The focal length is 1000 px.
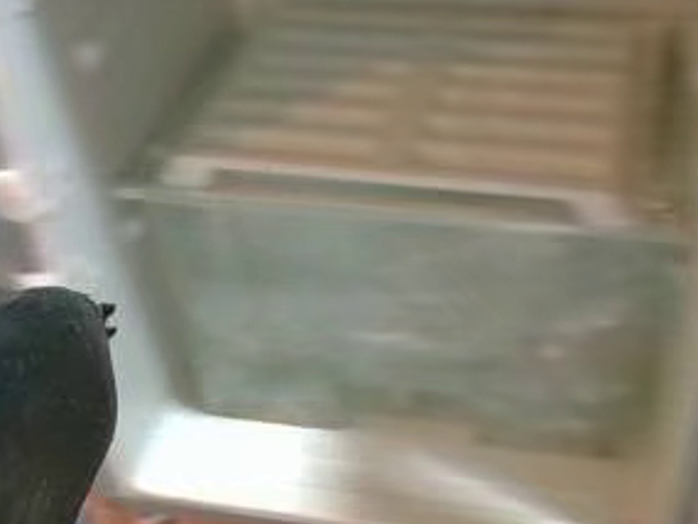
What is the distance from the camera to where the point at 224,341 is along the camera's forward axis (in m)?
0.776

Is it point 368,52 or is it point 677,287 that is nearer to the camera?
point 677,287

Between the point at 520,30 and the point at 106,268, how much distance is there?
14.69 inches

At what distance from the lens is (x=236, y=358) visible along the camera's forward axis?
30.87 inches

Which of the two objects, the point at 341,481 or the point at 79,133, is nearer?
the point at 79,133

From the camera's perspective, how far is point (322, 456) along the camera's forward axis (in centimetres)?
77.8

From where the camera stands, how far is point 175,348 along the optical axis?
789 millimetres

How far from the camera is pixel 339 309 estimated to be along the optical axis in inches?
28.70

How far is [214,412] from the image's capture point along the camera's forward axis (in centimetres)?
82.1

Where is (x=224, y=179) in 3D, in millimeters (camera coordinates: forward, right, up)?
(676, -86, 55)

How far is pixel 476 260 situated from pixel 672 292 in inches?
5.02

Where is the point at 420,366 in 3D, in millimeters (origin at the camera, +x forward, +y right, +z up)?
(749, 52, -79)

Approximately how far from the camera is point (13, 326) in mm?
84

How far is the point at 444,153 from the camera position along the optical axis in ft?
2.157

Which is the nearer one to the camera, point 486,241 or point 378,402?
point 486,241

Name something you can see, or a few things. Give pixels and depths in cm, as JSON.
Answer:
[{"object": "bottom drawer", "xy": [397, 304], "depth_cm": 71.1}, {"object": "ribbed shelf", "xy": [434, 99], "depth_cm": 71.4}]

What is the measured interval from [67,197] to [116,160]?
63mm

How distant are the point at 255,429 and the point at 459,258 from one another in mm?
244
